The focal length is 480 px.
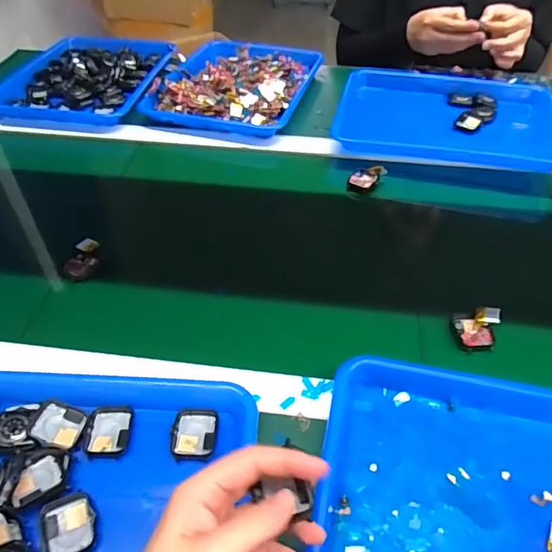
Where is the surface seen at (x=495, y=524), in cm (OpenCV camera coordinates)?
(16.6, 18.8, 35.5)

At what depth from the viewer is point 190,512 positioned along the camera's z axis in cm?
25.6

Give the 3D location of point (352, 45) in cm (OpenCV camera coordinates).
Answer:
(15.7, -47.4, 99.6)

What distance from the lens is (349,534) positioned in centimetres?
34.8

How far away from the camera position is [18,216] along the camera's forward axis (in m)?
0.911

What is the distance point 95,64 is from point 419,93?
0.571 m

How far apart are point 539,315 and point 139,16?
1.797 m

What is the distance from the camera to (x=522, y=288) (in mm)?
1692

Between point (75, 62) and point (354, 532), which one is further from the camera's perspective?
point (75, 62)

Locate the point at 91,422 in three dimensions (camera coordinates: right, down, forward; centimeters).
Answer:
(-15.9, 12.7, 40.7)

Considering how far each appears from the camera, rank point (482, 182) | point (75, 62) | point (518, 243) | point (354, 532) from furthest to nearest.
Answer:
1. point (518, 243)
2. point (75, 62)
3. point (482, 182)
4. point (354, 532)

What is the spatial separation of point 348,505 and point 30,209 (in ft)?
2.738

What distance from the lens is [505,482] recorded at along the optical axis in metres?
0.376

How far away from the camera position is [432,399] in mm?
425

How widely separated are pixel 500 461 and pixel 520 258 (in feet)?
4.830

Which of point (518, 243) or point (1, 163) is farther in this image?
point (518, 243)

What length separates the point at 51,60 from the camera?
88.5 cm

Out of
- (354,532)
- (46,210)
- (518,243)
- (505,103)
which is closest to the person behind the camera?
(354,532)

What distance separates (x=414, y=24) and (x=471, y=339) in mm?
611

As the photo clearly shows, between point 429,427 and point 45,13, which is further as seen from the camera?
point 45,13

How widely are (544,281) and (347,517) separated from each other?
1.549 metres

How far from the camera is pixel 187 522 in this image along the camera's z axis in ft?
0.826

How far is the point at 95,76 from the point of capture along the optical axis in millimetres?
846
